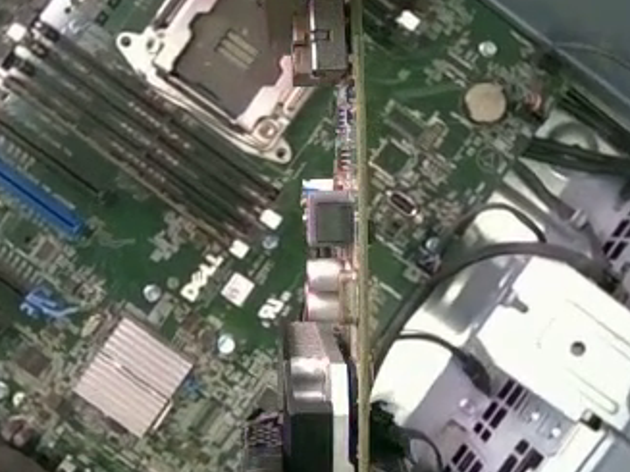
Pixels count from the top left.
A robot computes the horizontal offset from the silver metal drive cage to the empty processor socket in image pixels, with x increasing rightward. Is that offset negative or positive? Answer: Negative.
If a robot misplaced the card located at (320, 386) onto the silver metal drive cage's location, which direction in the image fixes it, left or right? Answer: Left.
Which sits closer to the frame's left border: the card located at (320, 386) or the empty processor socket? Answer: The empty processor socket.
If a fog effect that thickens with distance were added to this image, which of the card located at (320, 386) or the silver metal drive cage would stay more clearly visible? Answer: The card.
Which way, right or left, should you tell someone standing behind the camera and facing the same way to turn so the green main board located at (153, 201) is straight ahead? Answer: Left.
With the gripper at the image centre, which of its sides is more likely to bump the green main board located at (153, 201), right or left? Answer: Left.
